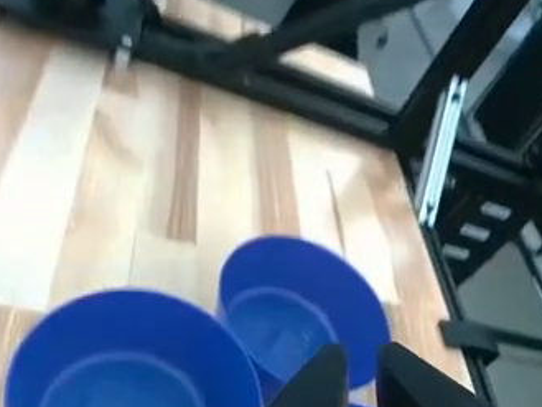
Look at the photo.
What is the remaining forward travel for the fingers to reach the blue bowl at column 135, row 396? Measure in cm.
Roughly 17.0 centimeters
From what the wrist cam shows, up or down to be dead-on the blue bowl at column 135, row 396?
Down
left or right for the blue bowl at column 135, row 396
Left
